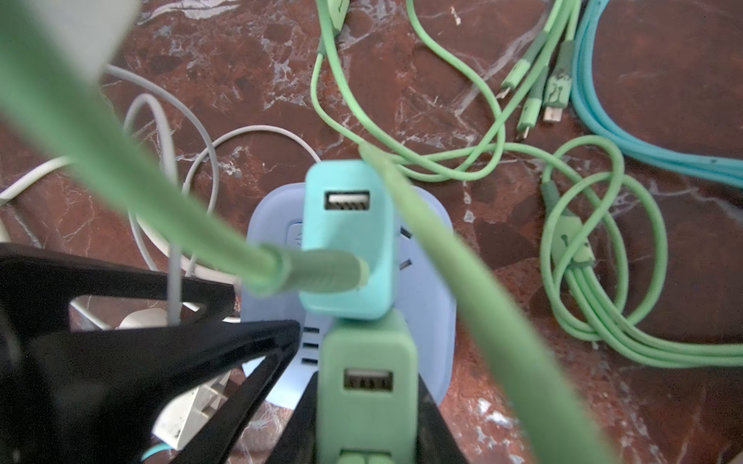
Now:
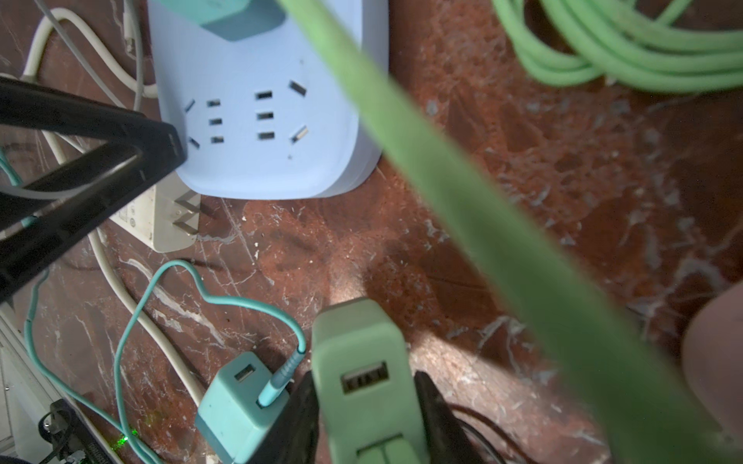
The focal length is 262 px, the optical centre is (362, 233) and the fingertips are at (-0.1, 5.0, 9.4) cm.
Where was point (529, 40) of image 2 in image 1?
[562, 306]
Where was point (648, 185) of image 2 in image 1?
[628, 419]
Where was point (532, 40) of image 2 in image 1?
[563, 307]
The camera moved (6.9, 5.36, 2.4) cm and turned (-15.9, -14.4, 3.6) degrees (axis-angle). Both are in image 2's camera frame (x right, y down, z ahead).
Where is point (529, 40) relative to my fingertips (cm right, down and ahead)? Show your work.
Match in image 1: (562, 306)
Lens distortion: small, but non-square pixels can throw off triangulation
Depth ≈ 7.8 cm
Right of the camera ≈ 5.0 cm
Down from the camera ≈ -5.4 cm
Offset = (right, down, depth) - fingertips = (5.0, -5.4, 7.8) - (-0.1, 5.0, 9.4) = (5.1, -10.4, -1.6) cm
If I closed now, would that point be between the fingertips? no
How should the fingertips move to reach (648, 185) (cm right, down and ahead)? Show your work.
Match in image 1: (628, 419)
Lens distortion: small, but non-square pixels can throw off triangulation
Depth ≈ 7.7 cm
Right of the camera = (x - centre x) · depth / focal length = (648 - 362) · 7.7 / 262 = 8.4 cm
Down from the camera = (y - centre y) · depth / focal length = (185 - 233) · 7.7 / 262 = -1.4 cm
Offset = (right, down, depth) - fingertips = (8.4, -1.4, 7.7) - (-0.1, 5.0, 9.4) = (8.5, -6.4, -1.7) cm
If I closed now, would that point be between the fingertips? no
